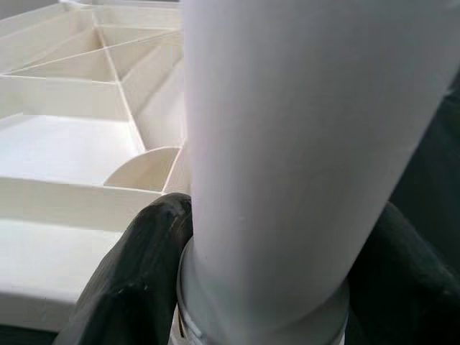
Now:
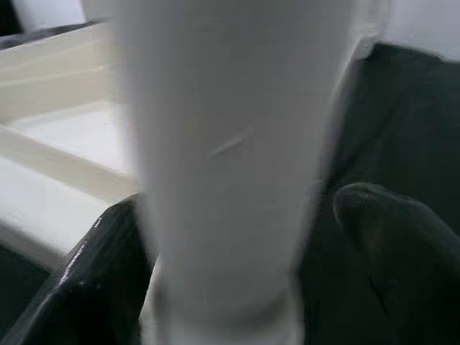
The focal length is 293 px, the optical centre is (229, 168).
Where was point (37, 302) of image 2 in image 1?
on the gripper
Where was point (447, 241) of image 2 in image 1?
on the gripper
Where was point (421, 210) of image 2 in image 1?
on the gripper
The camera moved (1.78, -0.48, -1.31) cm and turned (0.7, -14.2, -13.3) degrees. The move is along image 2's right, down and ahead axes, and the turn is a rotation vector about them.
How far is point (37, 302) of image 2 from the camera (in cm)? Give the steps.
Match in image 1: it moves with the camera, so can't triangulate
Depth ≈ 5.5 cm
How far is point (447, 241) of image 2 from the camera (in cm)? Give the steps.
Match in image 1: it moves with the camera, so can't triangulate
Depth ≈ 6.1 cm
